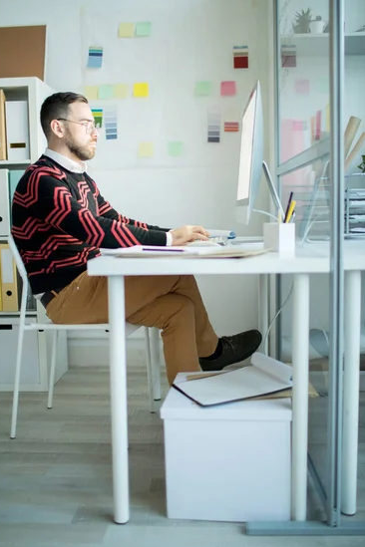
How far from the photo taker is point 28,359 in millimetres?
2654

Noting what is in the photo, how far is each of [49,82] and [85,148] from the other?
0.91 m

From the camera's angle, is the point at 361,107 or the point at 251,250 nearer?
the point at 251,250

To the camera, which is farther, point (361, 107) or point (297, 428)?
point (361, 107)

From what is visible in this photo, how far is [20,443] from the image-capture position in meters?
2.01

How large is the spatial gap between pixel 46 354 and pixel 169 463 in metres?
1.39

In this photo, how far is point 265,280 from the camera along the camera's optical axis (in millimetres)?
2150

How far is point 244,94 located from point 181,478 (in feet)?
6.73

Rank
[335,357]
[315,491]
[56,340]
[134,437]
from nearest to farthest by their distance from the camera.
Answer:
[335,357]
[315,491]
[134,437]
[56,340]

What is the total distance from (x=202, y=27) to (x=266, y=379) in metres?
2.00

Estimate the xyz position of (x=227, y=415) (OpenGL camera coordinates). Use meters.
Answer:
(0.11, -0.34, -1.36)

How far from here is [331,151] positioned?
1.29 m

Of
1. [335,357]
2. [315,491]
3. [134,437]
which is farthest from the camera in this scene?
[134,437]

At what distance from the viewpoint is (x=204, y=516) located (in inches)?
55.6

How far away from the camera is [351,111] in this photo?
2687 mm

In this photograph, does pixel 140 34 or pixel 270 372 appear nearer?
pixel 270 372

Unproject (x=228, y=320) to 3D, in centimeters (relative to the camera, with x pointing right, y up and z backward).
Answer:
(25, -25, -299)

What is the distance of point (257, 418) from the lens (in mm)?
1355

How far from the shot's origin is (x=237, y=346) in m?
2.15

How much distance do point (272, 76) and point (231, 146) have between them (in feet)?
1.30

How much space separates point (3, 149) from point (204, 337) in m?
1.32

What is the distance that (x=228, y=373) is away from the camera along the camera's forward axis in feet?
5.34

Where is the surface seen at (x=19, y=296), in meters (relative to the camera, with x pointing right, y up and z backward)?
(-0.77, -0.11, -2.66)
